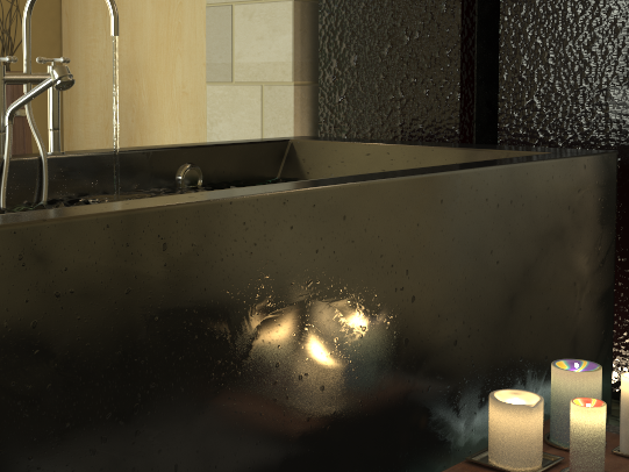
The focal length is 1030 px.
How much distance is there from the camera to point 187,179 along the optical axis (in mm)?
2900

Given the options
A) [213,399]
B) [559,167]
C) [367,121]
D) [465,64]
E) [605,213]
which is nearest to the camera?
[213,399]

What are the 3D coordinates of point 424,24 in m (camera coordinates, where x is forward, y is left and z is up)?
(3.40, -0.36, 0.70)

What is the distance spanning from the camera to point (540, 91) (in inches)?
125

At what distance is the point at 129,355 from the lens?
1527 millimetres

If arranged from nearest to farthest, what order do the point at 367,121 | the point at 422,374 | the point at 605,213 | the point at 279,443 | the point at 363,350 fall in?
the point at 279,443
the point at 363,350
the point at 422,374
the point at 605,213
the point at 367,121

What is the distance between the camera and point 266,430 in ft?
5.86

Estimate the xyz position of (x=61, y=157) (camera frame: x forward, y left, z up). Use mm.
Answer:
(2564, 642, 197)

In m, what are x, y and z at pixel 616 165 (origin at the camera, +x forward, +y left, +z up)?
(2.76, -0.78, 0.19)

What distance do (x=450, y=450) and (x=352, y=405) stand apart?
1.24 feet

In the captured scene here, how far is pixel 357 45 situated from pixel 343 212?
1806 mm

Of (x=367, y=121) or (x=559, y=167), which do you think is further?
(x=367, y=121)

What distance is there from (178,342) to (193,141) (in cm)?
308

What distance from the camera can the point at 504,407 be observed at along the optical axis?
1.92 m

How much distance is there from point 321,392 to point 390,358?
210mm

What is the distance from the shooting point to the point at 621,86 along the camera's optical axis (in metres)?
3.02

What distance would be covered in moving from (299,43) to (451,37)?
66 cm

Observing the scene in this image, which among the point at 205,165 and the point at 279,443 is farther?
the point at 205,165

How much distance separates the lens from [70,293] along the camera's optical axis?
1429mm

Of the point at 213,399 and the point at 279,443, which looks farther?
the point at 279,443

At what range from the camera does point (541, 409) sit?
193cm

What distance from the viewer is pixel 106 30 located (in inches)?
193

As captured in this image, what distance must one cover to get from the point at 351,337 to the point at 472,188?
481 millimetres
